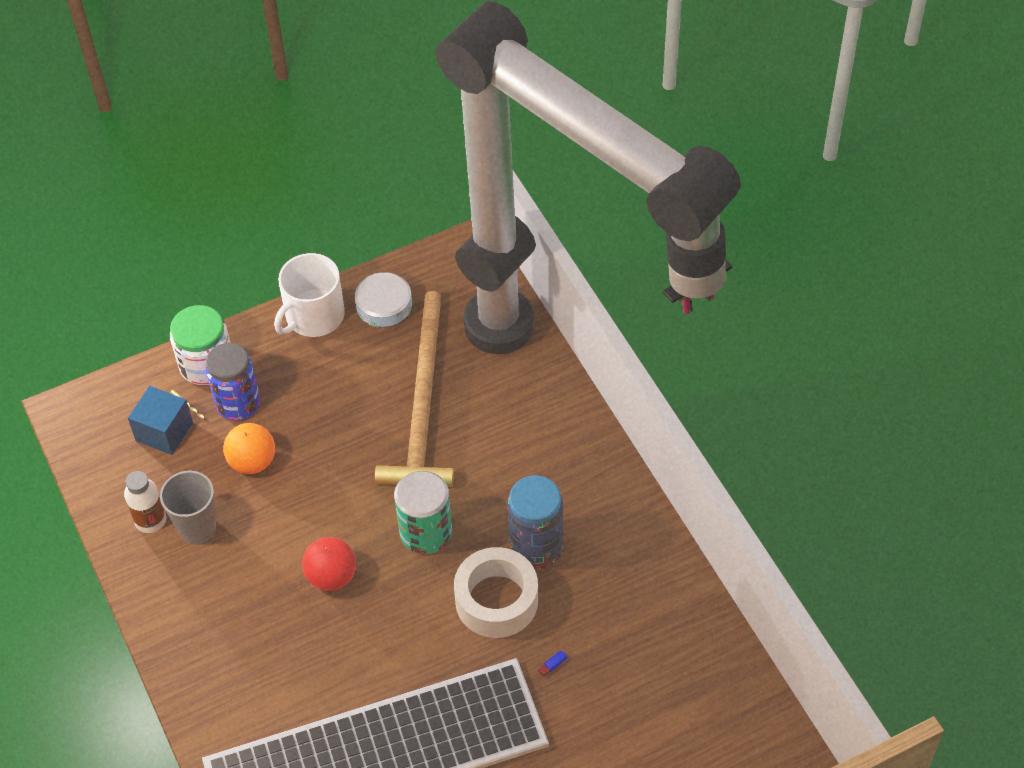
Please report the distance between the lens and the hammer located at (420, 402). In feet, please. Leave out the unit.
9.1

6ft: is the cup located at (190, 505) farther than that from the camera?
Yes.

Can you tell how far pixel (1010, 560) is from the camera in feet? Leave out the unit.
11.1

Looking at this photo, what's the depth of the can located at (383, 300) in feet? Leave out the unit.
9.4

